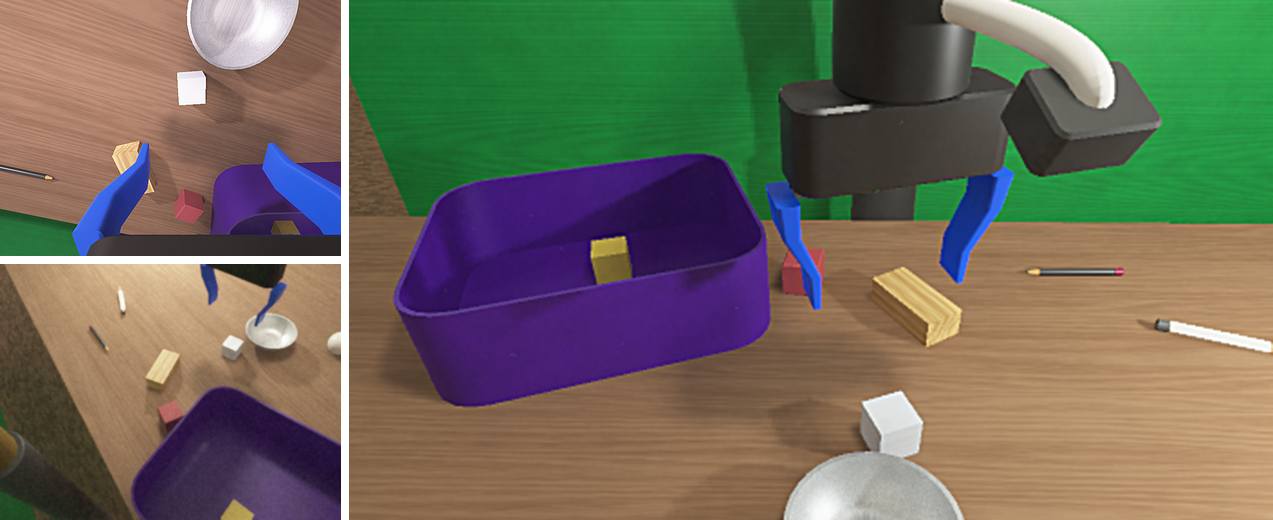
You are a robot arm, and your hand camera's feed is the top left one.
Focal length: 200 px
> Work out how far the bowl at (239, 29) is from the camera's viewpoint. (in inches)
8in.
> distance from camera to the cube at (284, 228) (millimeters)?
353mm.
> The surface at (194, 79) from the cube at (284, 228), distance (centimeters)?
32cm.
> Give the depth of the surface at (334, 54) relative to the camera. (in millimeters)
231mm.
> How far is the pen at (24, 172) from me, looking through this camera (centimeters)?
31cm.
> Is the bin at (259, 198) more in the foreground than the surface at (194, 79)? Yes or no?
No.
